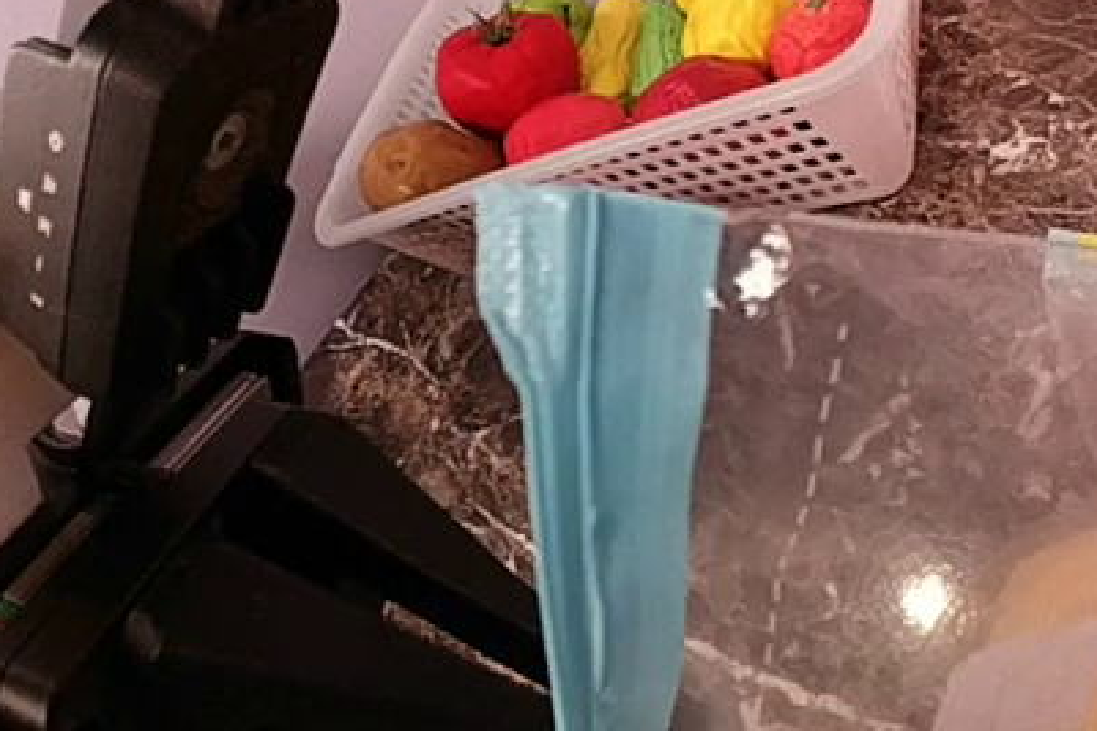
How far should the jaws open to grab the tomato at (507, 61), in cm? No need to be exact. That'd be about 8 cm.
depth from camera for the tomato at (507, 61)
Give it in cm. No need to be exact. About 47 cm.
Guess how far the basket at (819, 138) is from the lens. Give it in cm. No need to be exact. It's roughly 35 cm from the lens.
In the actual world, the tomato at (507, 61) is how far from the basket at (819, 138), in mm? Somewhere around 195 mm.
